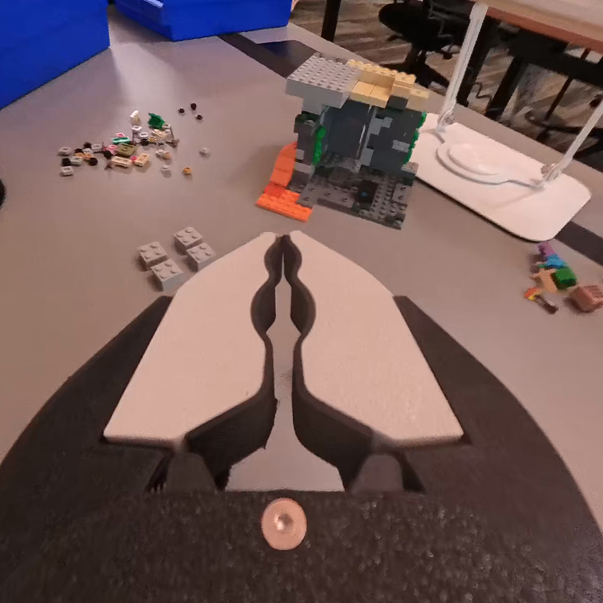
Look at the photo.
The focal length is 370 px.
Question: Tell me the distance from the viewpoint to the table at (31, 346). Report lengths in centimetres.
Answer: 21.7 cm.

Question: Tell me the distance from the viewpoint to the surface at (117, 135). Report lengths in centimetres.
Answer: 35.9 cm.

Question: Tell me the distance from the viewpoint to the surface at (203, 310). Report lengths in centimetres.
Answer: 9.1 cm.

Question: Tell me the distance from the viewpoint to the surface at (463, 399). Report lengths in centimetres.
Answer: 7.4 cm.

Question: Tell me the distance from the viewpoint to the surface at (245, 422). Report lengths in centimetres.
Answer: 7.1 cm.

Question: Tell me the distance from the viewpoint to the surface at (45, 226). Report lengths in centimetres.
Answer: 27.5 cm.

